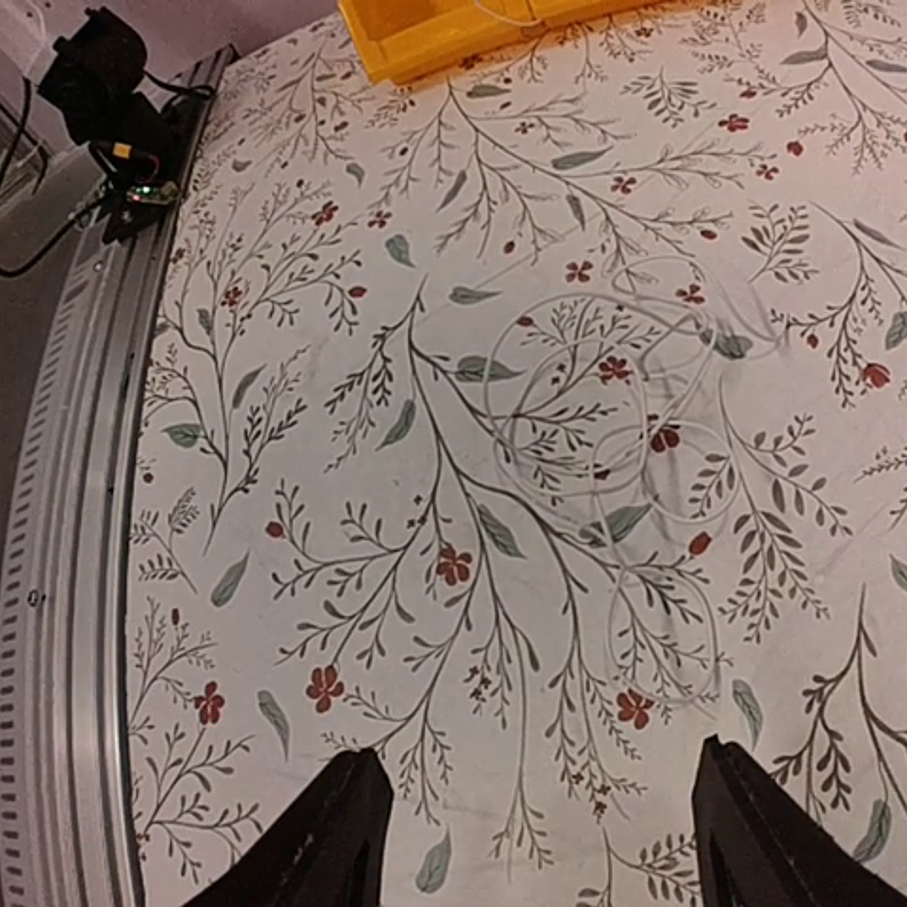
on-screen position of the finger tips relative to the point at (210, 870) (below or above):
above
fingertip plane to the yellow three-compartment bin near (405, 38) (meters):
0.401
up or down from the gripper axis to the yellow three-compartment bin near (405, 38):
up
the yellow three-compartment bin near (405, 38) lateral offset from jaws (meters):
0.084 to the left
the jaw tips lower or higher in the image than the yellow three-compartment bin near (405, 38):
lower
